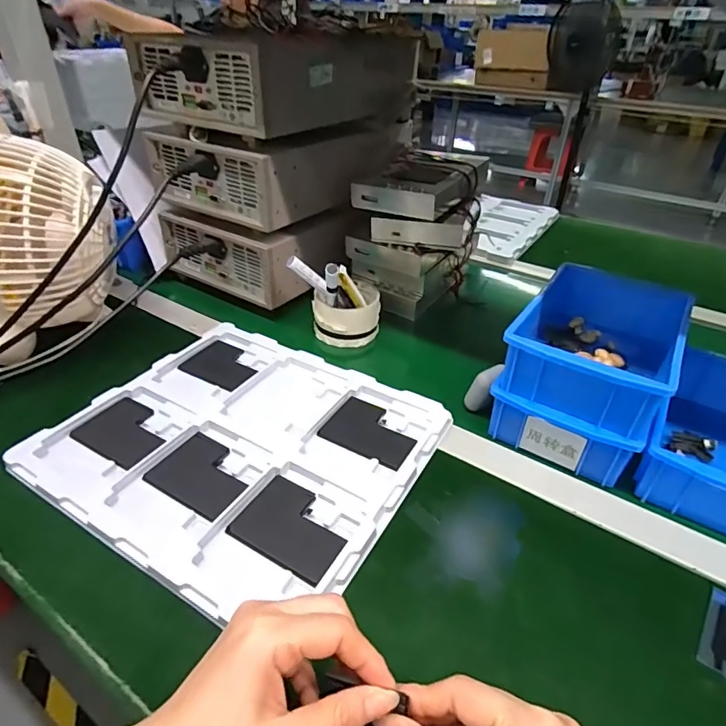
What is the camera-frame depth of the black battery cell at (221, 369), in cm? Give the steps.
Edge pixels: (177, 367), (256, 373)
Physical size across the view ≈ 9.0 cm
Size in the image = sqrt((256 - 177)^2 + (373 - 367)^2) = 79 px
Focal length ≈ 480 px
Distance = focal length * physical size / size in the image = 480 * 9.0 / 79 = 54.7 cm
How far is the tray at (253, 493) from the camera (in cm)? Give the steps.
Edge pixels: (95, 397), (349, 584)
Physical size across the view ≈ 29.6 cm
Size in the image = sqrt((349 - 95)^2 + (584 - 397)^2) = 315 px
Distance = focal length * physical size / size in the image = 480 * 29.6 / 315 = 45.1 cm
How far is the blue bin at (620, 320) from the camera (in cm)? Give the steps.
Edge pixels: (505, 330), (679, 377)
Physical size across the view ≈ 17.3 cm
Size in the image = sqrt((679 - 505)^2 + (377 - 330)^2) = 180 px
Distance = focal length * physical size / size in the image = 480 * 17.3 / 180 = 46.1 cm
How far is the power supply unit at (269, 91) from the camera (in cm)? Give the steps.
Edge pixels: (133, 83), (412, 83)
Physical size across the view ≈ 36.1 cm
Size in the image = 412 - 133 = 279 px
Distance = focal length * physical size / size in the image = 480 * 36.1 / 279 = 62.1 cm
